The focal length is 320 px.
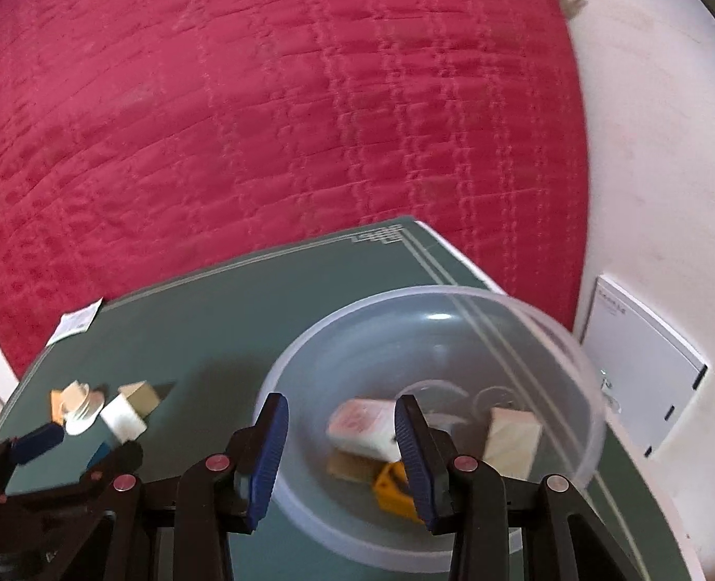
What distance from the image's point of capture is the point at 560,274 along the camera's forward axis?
0.709 metres

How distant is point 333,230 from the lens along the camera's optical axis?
0.571 m

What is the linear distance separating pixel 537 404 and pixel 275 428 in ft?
0.609

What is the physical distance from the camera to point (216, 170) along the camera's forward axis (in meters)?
0.487

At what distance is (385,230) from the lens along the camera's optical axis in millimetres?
526

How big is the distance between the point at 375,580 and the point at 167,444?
196mm

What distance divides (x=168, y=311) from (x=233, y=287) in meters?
0.110

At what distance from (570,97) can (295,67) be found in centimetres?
59.7

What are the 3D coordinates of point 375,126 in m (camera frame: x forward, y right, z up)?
(0.504, 0.033, 0.285)

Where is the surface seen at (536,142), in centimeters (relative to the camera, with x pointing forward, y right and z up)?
(55.1, 38.0, 32.0)

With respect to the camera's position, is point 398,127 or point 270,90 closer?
point 270,90

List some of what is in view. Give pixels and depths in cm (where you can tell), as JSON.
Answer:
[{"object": "pale wooden block", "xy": [512, 440], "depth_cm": 14.9}, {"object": "clear bowl", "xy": [390, 305]}]

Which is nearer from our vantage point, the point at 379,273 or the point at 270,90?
the point at 379,273

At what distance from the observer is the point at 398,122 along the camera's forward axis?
506 millimetres

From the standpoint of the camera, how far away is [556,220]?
637mm

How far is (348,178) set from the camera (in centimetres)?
53.9

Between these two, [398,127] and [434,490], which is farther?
[398,127]

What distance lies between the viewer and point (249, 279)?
1.497 feet
